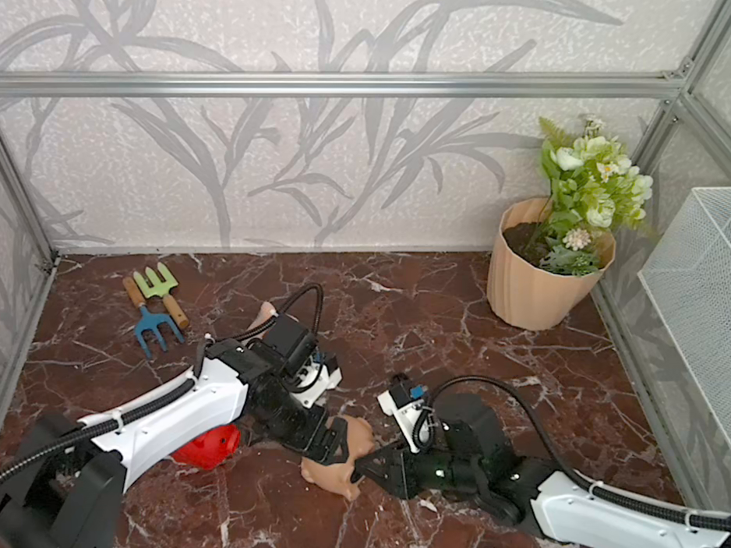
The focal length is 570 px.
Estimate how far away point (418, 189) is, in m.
1.160
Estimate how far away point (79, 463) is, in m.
0.500
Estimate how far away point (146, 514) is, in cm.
87.7
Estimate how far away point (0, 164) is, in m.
1.052
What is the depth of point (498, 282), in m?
1.048
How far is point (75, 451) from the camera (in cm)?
49.7
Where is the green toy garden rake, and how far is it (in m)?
(163, 288), 1.159 m
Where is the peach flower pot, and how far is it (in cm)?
(524, 292), 100.4 cm
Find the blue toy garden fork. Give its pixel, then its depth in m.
(146, 321), 1.100 m
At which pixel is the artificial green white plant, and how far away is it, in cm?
(597, 190), 88.9 cm
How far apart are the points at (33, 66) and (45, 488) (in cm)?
74.4
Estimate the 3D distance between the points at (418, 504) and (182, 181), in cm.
73.4
